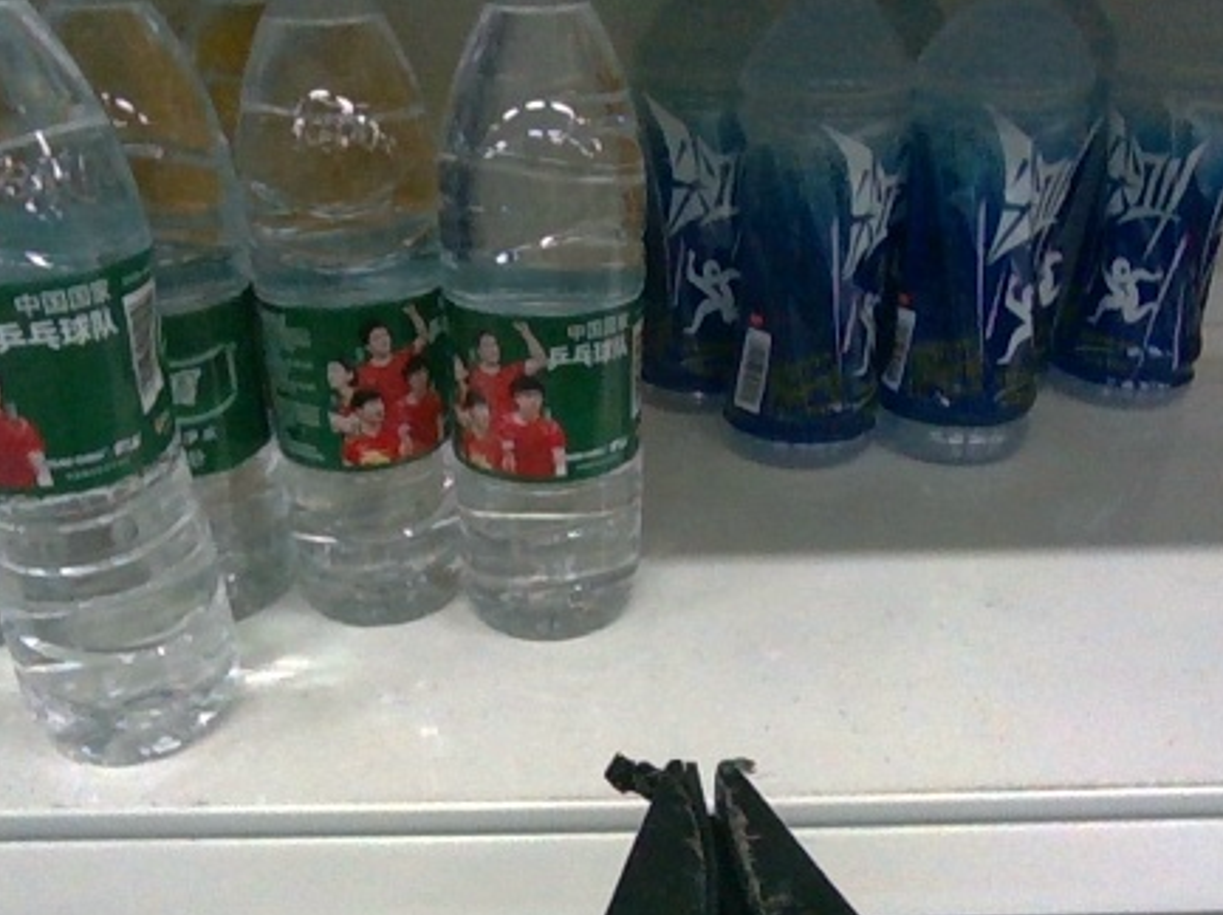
If the carried bottle were slid to the green wrap label, which way would it move in the image, down or up?
Answer: Down
Keeping the carried bottle where it is, which way must the green wrap label be moved to reach it, right or left?
Answer: Left
Is the width of the green wrap label too great for fingers that open to 8 cm? True or false?
Answer: False
